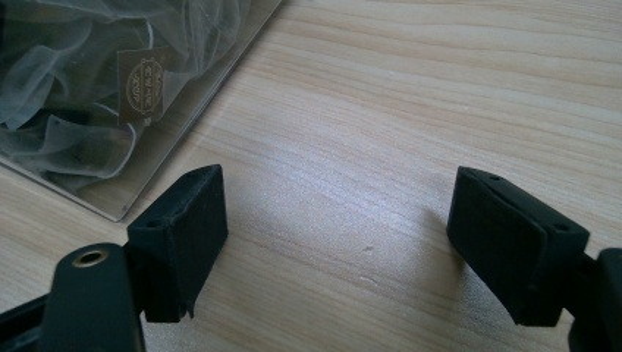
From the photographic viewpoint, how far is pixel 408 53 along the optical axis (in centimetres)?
14.3

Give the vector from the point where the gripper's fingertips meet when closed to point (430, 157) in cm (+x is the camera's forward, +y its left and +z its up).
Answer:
(0.5, -3.5, 1.3)

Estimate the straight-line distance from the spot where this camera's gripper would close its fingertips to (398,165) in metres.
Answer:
0.025

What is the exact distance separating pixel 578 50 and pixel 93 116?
19.3 cm

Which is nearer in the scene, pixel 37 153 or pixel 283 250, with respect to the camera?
pixel 37 153

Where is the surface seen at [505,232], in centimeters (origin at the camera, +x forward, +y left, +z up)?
(7.1, -4.3, -1.3)

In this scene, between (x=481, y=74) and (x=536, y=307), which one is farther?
(x=481, y=74)

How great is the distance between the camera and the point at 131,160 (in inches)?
4.27

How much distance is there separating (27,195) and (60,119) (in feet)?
0.178

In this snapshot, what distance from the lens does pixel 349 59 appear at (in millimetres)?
141

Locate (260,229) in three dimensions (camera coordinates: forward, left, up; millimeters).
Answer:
(104, 16, -18)

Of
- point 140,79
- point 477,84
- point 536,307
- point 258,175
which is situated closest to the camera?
point 536,307

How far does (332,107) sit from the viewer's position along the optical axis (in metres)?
0.128

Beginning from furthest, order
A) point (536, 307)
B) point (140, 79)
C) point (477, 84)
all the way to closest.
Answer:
point (477, 84)
point (140, 79)
point (536, 307)

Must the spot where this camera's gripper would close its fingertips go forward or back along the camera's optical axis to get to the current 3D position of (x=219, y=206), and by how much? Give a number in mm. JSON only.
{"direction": "back", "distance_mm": 27}

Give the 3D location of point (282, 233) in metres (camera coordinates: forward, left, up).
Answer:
(0.104, 0.009, -0.019)

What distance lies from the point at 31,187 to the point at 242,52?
3.71 inches

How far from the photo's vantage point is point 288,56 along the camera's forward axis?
0.464 ft

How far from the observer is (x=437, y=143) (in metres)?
0.120

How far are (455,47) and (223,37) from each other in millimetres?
102

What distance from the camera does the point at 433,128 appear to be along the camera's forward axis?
0.405ft

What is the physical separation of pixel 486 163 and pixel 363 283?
2.52 inches

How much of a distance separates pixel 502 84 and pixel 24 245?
18.7 cm

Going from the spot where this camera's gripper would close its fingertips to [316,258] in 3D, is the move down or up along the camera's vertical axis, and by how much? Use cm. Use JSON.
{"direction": "down", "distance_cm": 1.9}

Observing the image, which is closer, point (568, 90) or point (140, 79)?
point (140, 79)

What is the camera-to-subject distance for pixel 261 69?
0.138 meters

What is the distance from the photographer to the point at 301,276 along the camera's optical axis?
9.7 centimetres
